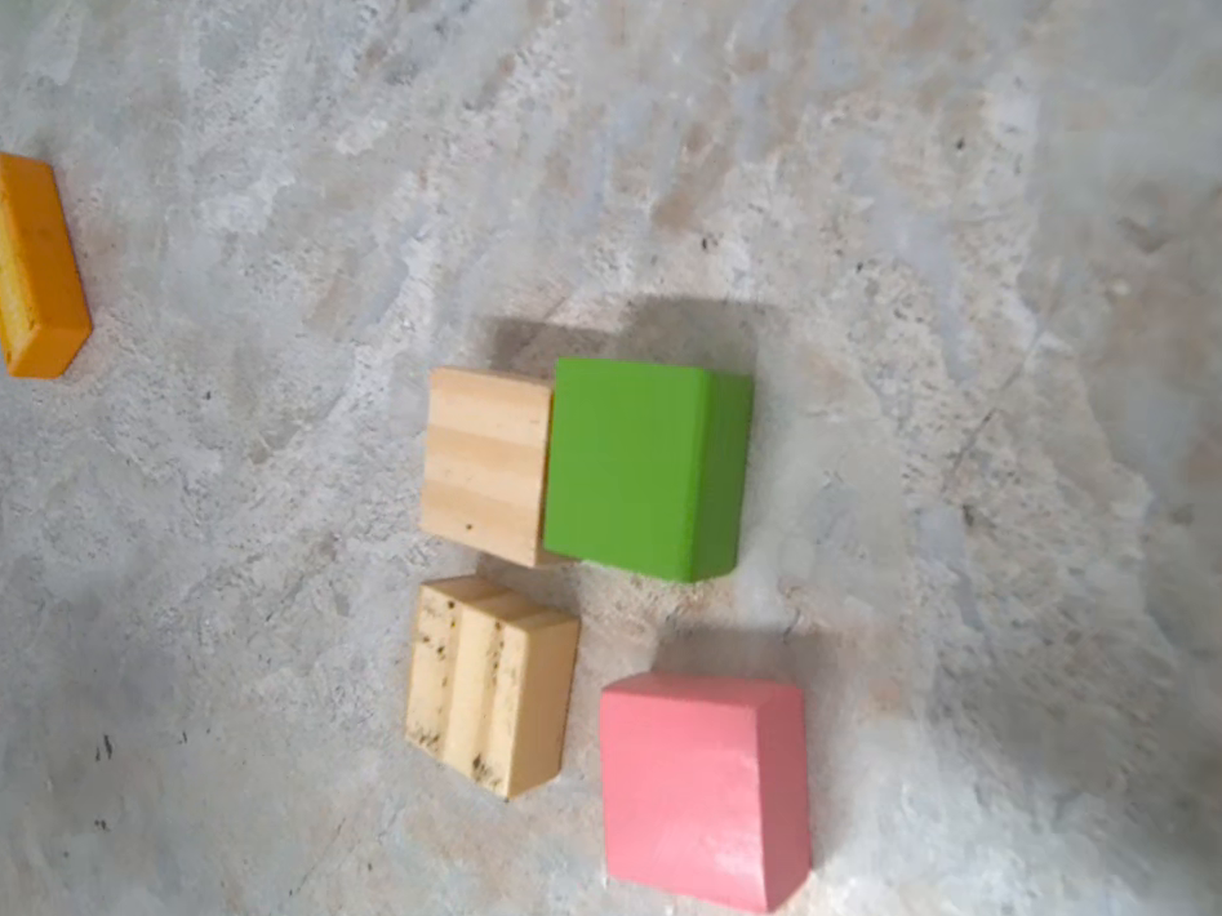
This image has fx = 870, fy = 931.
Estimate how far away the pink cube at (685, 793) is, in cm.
13.9
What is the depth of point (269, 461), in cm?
21.9
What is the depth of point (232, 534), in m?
0.230
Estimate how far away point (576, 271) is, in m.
0.159
